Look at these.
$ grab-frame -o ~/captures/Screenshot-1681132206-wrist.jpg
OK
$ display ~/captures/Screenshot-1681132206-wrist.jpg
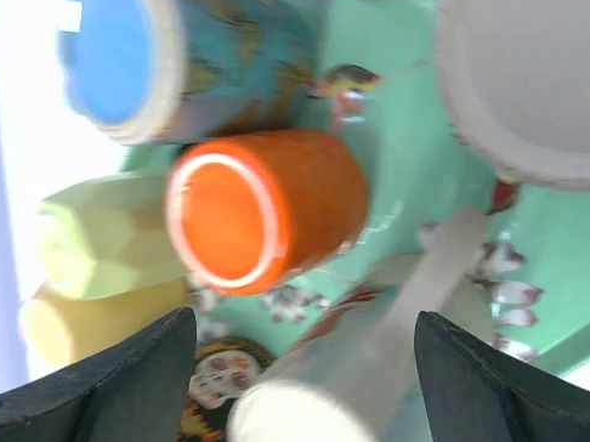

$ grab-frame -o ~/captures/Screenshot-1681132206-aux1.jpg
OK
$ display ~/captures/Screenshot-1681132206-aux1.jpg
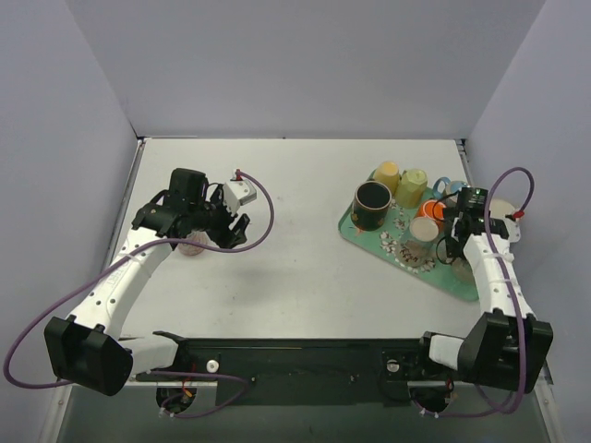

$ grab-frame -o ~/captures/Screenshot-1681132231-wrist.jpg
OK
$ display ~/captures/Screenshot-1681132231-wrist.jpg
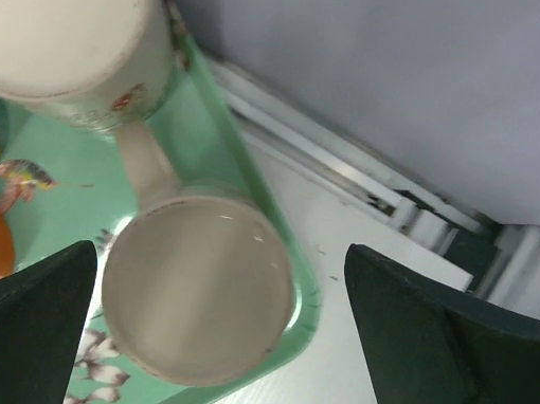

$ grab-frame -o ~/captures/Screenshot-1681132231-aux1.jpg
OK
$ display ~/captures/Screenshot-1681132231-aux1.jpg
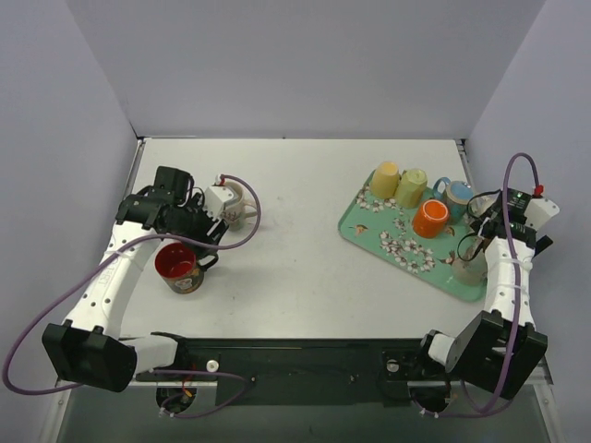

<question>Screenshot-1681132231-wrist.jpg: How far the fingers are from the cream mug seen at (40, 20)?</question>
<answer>128 mm</answer>
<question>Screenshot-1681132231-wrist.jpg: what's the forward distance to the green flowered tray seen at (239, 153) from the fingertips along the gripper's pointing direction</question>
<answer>126 mm</answer>
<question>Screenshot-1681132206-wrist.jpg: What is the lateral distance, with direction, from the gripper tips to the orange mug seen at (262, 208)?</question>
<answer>22 mm to the left</answer>
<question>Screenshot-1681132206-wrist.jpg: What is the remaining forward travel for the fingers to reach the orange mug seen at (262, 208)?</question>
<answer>84 mm</answer>
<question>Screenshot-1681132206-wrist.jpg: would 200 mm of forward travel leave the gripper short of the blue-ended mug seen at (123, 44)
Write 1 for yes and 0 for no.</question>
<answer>0</answer>
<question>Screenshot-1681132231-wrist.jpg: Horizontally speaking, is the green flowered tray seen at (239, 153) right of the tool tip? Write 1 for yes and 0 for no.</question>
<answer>1</answer>
